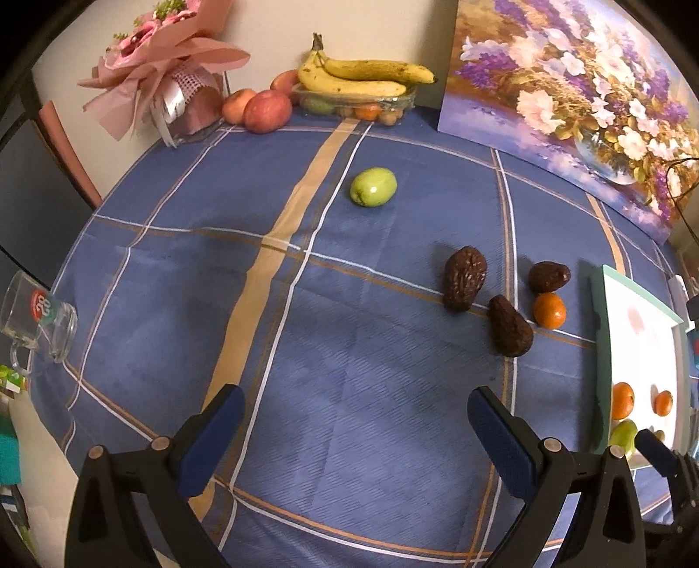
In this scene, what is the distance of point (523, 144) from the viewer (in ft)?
0.989

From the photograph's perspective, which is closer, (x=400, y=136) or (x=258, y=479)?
(x=258, y=479)

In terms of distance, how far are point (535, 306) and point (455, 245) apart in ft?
0.321

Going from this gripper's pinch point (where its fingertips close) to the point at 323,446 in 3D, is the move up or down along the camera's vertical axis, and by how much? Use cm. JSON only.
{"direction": "down", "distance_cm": 6.5}

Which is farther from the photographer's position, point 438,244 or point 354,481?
point 438,244

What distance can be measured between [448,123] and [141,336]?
486 mm

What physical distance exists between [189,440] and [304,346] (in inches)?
5.52

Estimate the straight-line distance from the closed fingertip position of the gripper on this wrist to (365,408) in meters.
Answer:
0.067

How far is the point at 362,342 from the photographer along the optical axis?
0.204 meters

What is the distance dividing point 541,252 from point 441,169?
0.158m

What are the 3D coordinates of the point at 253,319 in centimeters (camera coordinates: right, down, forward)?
(-8.2, 1.0, 21.0)

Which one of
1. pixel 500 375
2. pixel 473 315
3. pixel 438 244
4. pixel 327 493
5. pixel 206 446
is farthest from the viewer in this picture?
pixel 438 244

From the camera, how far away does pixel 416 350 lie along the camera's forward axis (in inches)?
7.97

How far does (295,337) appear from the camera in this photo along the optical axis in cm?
20.5

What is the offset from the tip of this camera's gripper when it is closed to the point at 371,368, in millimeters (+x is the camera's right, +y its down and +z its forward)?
(13, 11, 66)

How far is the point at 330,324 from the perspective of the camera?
0.210 meters

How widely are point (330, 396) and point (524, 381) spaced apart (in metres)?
0.164

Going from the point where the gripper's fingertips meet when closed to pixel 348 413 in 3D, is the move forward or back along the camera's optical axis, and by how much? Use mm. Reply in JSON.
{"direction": "forward", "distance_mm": 52}

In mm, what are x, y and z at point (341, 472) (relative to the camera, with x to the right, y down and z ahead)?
(-9, 118, 165)

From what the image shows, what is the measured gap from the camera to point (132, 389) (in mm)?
179

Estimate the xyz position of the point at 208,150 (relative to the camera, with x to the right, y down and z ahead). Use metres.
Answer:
(-0.228, -0.246, 0.323)

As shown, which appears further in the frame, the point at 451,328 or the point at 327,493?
the point at 451,328

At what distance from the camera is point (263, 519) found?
5.72 inches

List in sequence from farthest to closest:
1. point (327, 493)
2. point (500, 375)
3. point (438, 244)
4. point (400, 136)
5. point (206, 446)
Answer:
point (400, 136)
point (438, 244)
point (500, 375)
point (327, 493)
point (206, 446)

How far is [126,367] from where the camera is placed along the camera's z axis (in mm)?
187

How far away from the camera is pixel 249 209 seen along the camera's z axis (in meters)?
0.259

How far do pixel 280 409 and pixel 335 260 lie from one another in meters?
0.133
